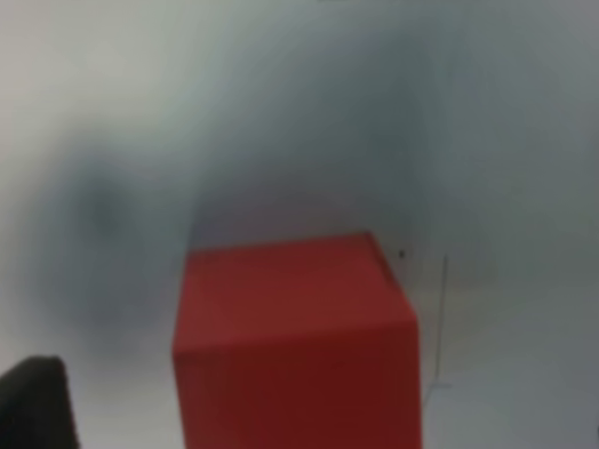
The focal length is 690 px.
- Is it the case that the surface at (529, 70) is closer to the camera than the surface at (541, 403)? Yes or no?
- Yes.
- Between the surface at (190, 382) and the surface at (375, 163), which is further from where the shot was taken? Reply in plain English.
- Out of the surface at (375, 163) and the surface at (190, 382), the one further from the camera is the surface at (375, 163).
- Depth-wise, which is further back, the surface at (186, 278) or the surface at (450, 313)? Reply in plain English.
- Of the surface at (186, 278) and the surface at (450, 313), the one farther from the camera is the surface at (450, 313).
